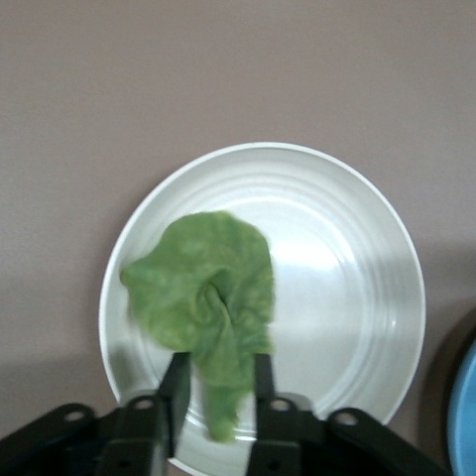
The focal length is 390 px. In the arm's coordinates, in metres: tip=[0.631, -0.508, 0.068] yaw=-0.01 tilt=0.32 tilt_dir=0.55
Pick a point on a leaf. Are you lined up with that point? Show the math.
Leaf: pixel (208, 302)
Spot straight below the gripper: (207, 368)
Gap right in the picture: about 0.002 m
Gap up in the picture: about 0.033 m
Picture right, in the arm's axes = (cos(yaw), sin(yaw)) = (cos(-0.01), sin(-0.01)) = (1.000, -0.010)
Picture up, in the arm's axes = (-sin(yaw), cos(yaw)) = (0.010, 1.000)
Move = gap right * picture right + gap up * picture up = 0.002 * (1.000, -0.010) + 0.033 * (0.010, 1.000) = (0.002, 0.033) m
New position = tip + move = (0.631, -0.508) + (0.002, 0.033) = (0.633, -0.475) m
Distance to move = sqrt(0.002^2 + 0.033^2) = 0.033 m
Lined up (within 0.02 m)? 0.033 >= 0.02, so no
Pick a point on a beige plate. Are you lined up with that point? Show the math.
Beige plate: pixel (363, 289)
Spot straight below the gripper: (207, 368)
Gap right in the picture: about 0.109 m
Gap up in the picture: about 0.036 m
Picture right, in the arm's axes = (cos(yaw), sin(yaw)) = (cos(-0.01), sin(-0.01)) = (1.000, -0.010)
Picture up, in the arm's axes = (-sin(yaw), cos(yaw)) = (0.010, 1.000)
Move = gap right * picture right + gap up * picture up = 0.109 * (1.000, -0.010) + 0.036 * (0.010, 1.000) = (0.109, 0.035) m
New position = tip + move = (0.631, -0.508) + (0.109, 0.035) = (0.740, -0.473) m
Distance to move = sqrt(0.109^2 + 0.035^2) = 0.114 m
Lined up (within 0.02 m)? 0.114 >= 0.02, so no
